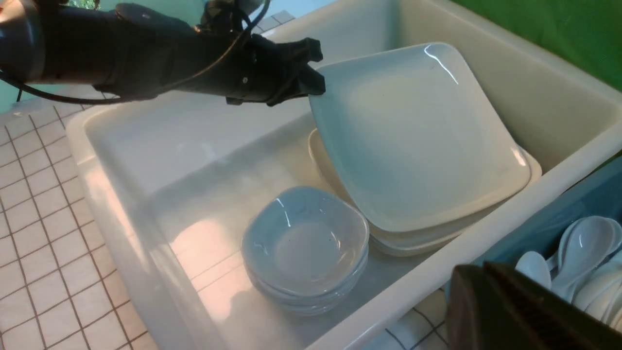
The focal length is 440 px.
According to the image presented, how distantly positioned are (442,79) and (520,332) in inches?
21.52

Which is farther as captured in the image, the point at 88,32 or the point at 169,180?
the point at 169,180

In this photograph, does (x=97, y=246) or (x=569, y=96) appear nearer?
(x=569, y=96)

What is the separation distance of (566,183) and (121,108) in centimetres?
48.5

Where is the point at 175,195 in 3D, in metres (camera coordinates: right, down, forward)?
(-0.201, 0.017, 0.614)

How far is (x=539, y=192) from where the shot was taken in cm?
40.6

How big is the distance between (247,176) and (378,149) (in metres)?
0.20

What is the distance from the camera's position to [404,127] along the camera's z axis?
56.7cm

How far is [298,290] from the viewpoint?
437 millimetres

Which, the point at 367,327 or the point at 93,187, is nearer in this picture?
the point at 367,327

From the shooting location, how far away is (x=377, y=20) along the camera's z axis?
0.66 meters

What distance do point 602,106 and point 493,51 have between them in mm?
142

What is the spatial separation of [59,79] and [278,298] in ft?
0.89

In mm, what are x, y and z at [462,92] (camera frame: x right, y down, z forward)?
(189, -120, 586)

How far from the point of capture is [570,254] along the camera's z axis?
45.4 centimetres

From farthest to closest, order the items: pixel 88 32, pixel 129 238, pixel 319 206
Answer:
pixel 319 206
pixel 129 238
pixel 88 32

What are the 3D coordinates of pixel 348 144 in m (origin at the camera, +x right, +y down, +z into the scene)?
(0.035, -0.049, 0.551)

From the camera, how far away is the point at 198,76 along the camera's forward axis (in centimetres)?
38.4

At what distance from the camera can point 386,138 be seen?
1.838 ft

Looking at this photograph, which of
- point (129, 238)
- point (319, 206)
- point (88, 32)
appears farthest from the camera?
point (319, 206)

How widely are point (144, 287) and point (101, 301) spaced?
18.8 centimetres

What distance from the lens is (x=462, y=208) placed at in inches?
20.62

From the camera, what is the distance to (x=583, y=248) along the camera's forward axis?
456 millimetres
